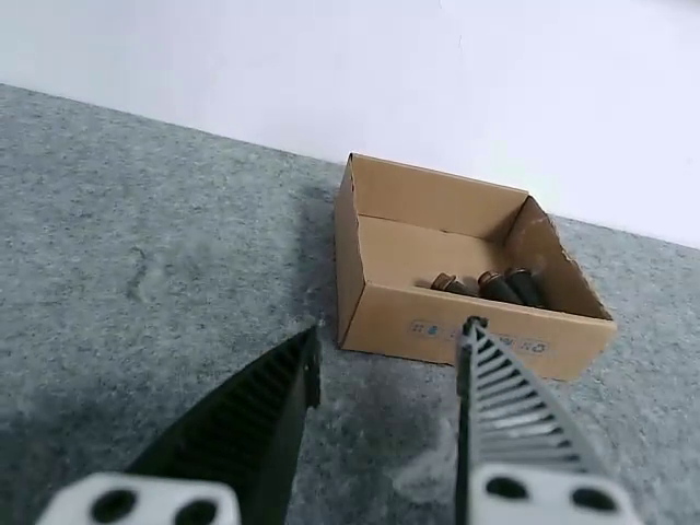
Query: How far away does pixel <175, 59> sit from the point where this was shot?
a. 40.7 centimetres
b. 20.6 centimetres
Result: a
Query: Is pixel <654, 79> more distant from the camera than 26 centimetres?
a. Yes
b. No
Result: a
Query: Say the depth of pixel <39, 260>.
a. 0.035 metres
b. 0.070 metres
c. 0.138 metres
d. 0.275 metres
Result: d
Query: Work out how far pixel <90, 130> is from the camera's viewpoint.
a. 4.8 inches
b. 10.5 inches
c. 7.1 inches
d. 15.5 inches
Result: d
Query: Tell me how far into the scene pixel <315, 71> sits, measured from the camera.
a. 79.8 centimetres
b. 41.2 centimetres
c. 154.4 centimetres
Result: b
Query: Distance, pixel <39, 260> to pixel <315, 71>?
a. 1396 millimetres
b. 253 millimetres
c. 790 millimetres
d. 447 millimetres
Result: b
